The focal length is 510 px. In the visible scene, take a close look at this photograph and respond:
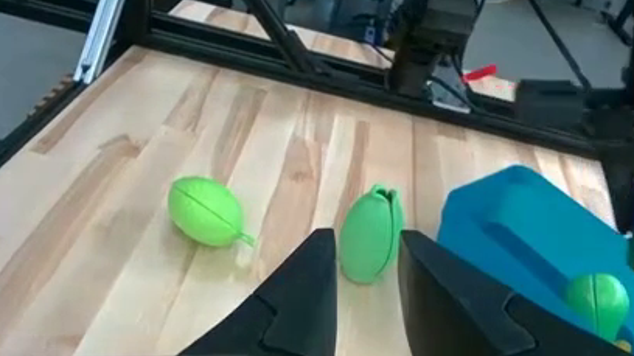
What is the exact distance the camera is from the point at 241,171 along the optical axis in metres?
0.504

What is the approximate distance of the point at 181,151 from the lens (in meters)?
0.508

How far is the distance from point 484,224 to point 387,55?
0.357 meters

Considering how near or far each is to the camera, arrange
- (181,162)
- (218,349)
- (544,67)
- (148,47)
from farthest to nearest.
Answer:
(544,67)
(148,47)
(181,162)
(218,349)

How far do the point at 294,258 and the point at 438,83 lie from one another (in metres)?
0.615

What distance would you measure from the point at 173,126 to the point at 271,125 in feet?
0.353

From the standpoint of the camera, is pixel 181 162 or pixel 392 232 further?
pixel 181 162

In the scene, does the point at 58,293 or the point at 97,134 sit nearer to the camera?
the point at 58,293

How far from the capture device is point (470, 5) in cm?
55.6

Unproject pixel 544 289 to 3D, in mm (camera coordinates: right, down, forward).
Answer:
(168, 82, 368)

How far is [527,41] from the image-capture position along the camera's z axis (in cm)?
361.5

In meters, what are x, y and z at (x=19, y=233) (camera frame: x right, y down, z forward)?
(-0.228, 0.043, 0.392)

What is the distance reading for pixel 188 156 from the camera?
1.661 feet

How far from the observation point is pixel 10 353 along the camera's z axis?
12.64 inches

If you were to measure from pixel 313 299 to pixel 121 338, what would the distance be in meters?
0.312

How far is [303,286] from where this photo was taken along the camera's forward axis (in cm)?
7.9

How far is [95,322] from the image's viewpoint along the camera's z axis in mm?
349

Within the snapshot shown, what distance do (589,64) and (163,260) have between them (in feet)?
12.493

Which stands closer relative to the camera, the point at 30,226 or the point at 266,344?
the point at 266,344

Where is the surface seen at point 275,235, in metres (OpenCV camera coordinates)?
(-0.036, 0.050, 0.447)

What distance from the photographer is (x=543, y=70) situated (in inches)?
127.76

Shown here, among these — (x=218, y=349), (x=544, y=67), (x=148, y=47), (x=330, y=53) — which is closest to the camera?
(x=218, y=349)

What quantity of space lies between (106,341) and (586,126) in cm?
33.5
